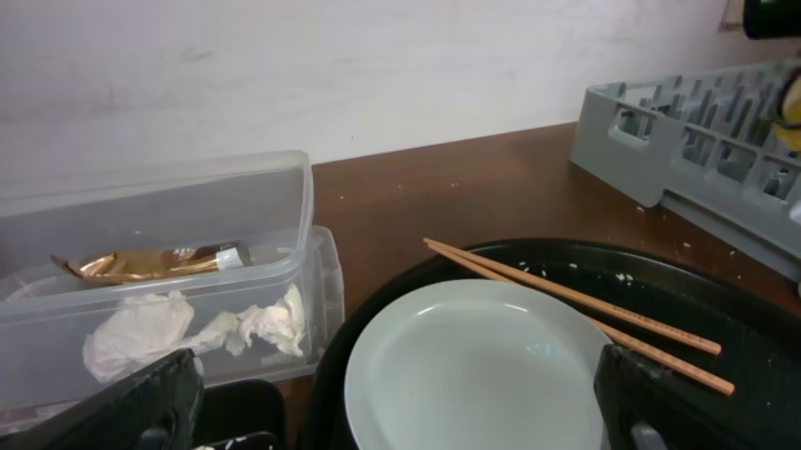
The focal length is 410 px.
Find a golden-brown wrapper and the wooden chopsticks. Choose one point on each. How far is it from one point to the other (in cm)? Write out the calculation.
Golden-brown wrapper: at (152, 264), depth ~ 37.5 cm
Wooden chopsticks: at (603, 308), depth ~ 32.9 cm
Gap across the image ~ 39.8 cm
Depth gap = 37.5 - 32.9 = 4.6 cm
Distance = sqrt(gap across the image**2 + depth gap**2) = sqrt(39.8**2 + 4.6**2) = 40.1 cm
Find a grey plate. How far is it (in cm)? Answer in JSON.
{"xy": [476, 364], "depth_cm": 29.5}
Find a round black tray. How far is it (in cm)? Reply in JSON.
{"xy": [751, 300], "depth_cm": 31.8}
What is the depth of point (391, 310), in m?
0.32
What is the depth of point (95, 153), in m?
0.52
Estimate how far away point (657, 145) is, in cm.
44.7
